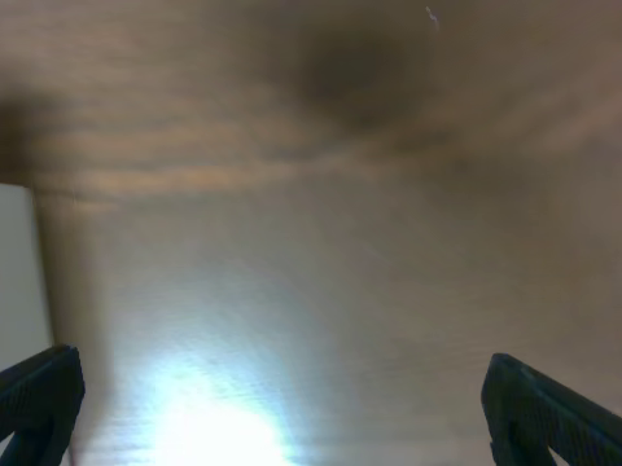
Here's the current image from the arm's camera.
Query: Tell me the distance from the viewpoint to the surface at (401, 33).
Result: 25.8 cm.
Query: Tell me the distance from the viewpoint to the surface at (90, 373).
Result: 25.2 cm.
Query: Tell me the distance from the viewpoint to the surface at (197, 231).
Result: 25.4 cm.
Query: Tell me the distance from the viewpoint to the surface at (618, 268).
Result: 26.7 cm.
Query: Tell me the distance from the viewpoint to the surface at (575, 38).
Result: 26.4 cm.
